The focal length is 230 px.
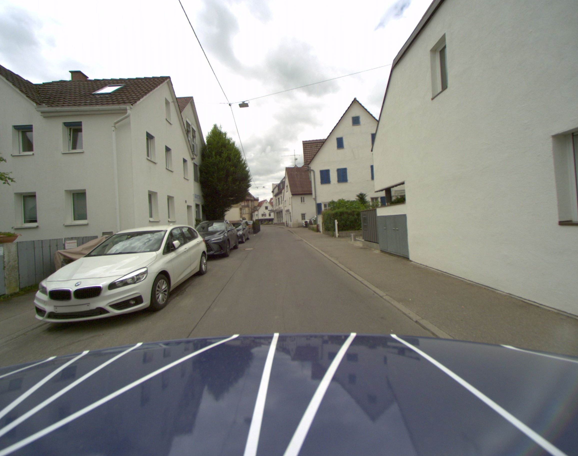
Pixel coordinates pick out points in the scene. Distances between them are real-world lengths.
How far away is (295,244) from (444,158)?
32.5ft

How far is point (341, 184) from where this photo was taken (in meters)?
20.7

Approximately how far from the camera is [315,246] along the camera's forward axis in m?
12.2

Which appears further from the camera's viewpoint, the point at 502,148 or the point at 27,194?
the point at 27,194

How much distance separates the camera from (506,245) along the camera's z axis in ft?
12.2

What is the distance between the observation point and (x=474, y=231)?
4300 mm

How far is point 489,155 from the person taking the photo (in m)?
3.85

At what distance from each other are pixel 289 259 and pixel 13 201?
10.2 metres

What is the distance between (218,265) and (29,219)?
705cm

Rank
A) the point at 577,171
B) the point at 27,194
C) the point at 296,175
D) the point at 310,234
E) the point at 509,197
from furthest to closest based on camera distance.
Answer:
the point at 296,175
the point at 310,234
the point at 27,194
the point at 509,197
the point at 577,171

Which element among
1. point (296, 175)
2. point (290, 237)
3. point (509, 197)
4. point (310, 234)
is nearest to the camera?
point (509, 197)

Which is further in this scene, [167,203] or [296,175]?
[296,175]

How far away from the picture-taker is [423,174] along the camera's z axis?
560 centimetres

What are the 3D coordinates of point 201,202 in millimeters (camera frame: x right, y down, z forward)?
(-7864, -2340, 19909)

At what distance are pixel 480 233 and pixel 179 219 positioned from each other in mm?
11944

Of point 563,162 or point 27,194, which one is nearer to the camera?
point 563,162

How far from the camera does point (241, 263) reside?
8756 mm

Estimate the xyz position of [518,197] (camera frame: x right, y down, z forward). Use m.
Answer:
(3.31, -0.45, 3.47)

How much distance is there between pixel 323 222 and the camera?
17493 mm

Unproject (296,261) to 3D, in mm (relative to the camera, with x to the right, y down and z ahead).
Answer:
(252, 1256, 8681)

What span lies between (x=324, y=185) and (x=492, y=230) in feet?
56.9

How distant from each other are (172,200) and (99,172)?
3650 mm

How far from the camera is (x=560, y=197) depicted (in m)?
3.06
